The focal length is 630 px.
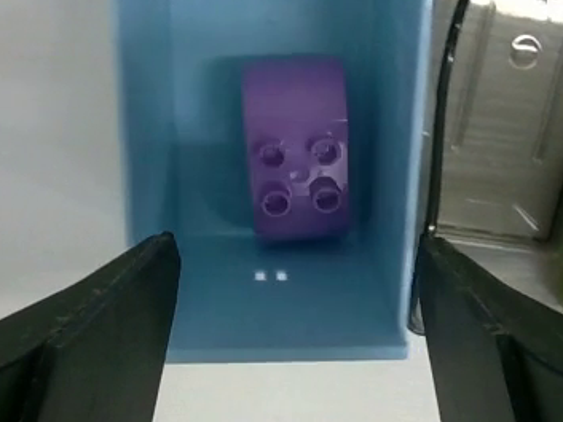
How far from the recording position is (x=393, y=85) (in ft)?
0.568

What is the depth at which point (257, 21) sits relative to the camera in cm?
20.6

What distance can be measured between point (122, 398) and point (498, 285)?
0.228 ft

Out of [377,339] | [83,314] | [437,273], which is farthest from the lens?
[377,339]

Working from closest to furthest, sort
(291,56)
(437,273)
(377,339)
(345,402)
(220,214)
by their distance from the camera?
(437,273), (377,339), (291,56), (220,214), (345,402)

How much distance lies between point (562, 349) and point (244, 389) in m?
0.199

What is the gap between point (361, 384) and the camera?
26.2 cm

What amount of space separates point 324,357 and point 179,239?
3.16 inches

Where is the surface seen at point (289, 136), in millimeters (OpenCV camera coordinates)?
(3, -23, 187)

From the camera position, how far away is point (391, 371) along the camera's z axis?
260mm

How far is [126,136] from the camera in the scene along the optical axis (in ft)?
0.500

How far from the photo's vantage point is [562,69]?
0.214 m

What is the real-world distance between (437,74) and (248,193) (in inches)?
3.14

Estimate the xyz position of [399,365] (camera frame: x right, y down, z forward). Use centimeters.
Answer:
(4.9, 6.3, 25.9)

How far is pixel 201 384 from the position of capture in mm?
261

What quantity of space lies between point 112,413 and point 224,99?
128 mm

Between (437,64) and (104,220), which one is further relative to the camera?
(104,220)

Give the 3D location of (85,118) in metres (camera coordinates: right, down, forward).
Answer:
(-0.068, -0.032, 0.221)

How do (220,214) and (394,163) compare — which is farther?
(220,214)

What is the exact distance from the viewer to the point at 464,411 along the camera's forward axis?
4.09 inches

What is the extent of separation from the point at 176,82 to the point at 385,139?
76 mm

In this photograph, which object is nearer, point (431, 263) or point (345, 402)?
point (431, 263)

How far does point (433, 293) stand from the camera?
13.2 cm
